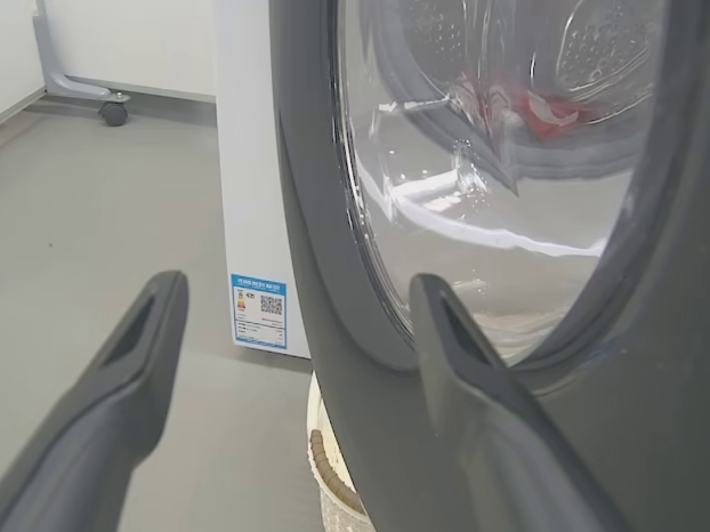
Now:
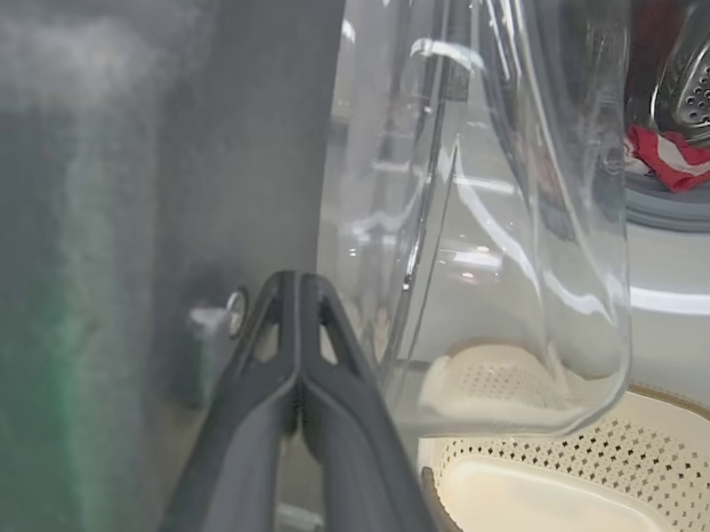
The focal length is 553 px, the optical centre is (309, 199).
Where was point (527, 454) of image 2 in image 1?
hidden
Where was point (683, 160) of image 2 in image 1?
[550, 113]
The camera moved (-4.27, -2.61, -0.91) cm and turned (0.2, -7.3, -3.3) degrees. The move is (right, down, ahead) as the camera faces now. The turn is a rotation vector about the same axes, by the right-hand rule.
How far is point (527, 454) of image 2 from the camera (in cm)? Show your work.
Match in image 1: hidden, so can't triangulate
Depth ≈ 55.4 cm
